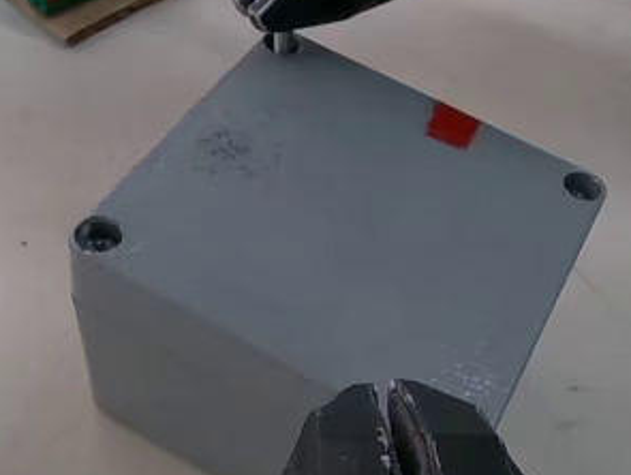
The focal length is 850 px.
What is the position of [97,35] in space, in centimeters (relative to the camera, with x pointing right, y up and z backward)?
(-6.6, 6.0, -26.1)

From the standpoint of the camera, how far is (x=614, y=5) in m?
0.312

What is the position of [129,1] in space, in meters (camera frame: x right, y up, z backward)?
(-0.057, 0.071, -0.265)

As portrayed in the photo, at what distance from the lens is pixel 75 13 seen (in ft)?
0.848

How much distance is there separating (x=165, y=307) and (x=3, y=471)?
0.066m

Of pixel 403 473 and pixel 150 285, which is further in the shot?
pixel 150 285

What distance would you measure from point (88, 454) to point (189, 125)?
7.3cm

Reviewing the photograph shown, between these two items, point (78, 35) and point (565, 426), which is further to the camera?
point (78, 35)

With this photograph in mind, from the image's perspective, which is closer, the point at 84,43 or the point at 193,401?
the point at 193,401

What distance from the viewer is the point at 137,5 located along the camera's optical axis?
0.267 m

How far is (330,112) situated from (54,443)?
91mm

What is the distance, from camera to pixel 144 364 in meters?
0.154

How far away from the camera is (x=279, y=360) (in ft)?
0.431

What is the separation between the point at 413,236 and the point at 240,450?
5.3 cm

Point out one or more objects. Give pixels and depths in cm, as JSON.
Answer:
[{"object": "small metal screw", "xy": [283, 41], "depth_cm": 17.6}]

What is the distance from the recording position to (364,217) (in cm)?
15.3

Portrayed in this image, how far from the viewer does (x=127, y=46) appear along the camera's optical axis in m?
0.260

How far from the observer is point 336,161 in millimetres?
160
